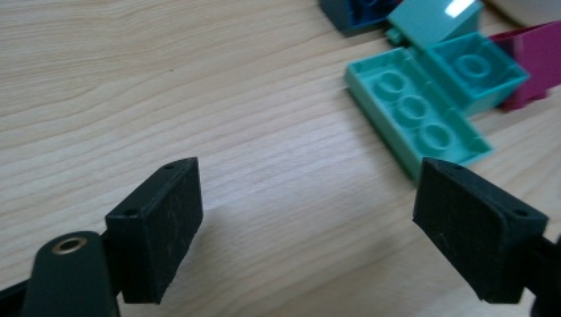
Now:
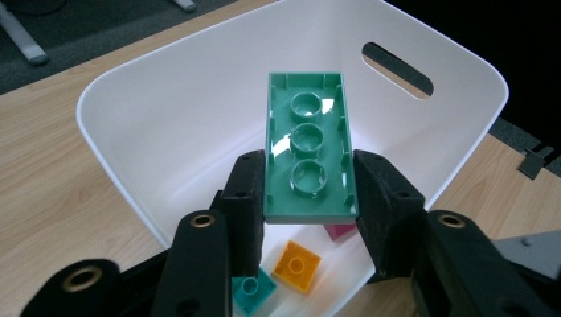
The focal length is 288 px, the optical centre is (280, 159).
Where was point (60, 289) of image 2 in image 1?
on the gripper
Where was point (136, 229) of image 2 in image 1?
out of view
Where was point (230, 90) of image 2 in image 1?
out of view
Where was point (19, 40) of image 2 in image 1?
out of view
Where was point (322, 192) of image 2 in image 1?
moved
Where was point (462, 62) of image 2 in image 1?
out of view
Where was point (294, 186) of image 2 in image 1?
moved
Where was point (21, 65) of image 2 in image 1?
out of view
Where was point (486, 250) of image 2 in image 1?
on the gripper
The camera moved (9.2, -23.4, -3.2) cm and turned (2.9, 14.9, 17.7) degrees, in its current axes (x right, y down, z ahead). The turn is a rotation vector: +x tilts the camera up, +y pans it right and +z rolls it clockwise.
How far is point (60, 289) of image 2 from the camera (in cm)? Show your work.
Match in image 1: it moves with the camera, so can't triangulate
Depth by eye ≈ 5.3 cm
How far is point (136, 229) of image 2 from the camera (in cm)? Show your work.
Match in image 1: out of view, so can't triangulate
Depth by eye ≈ 26.6 cm
